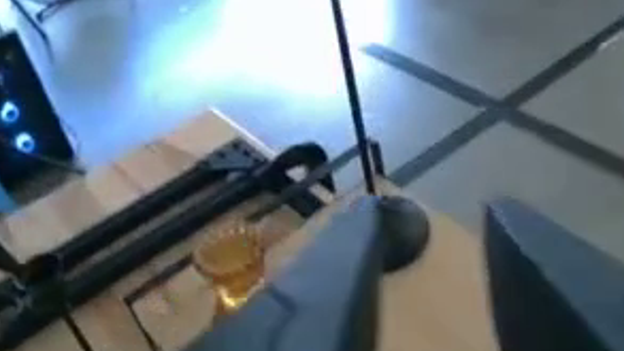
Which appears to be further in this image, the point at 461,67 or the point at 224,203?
the point at 461,67

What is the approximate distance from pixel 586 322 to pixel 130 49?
9.821 feet

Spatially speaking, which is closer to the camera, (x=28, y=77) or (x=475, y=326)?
(x=475, y=326)

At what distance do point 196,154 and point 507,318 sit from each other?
75.8 cm

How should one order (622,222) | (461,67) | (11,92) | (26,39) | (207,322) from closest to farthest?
(207,322)
(622,222)
(11,92)
(461,67)
(26,39)

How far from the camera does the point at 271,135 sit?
226.4 cm

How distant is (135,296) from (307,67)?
194.4 centimetres

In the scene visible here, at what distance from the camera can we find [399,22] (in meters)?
2.684

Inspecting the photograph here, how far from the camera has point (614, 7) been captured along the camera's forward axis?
2.449 metres

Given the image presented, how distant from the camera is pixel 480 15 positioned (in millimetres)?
2592

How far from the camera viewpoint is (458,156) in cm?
199.5

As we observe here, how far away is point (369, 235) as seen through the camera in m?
0.092

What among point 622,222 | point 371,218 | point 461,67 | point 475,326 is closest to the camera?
point 371,218

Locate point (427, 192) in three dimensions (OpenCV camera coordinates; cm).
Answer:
(32.1, 4.5, 191.2)

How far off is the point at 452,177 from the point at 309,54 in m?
0.923

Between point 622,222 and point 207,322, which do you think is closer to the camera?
point 207,322

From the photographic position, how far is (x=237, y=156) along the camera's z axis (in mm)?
789

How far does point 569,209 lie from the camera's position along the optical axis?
175.4cm

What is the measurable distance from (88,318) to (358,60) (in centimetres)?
195.3

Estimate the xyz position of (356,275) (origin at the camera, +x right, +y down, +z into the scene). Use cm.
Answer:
(0.5, 1.1, 7.9)

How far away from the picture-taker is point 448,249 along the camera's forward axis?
0.459m

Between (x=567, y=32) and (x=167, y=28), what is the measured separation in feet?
5.443

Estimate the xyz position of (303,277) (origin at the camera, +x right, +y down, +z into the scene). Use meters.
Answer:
(-0.001, 0.011, 0.078)
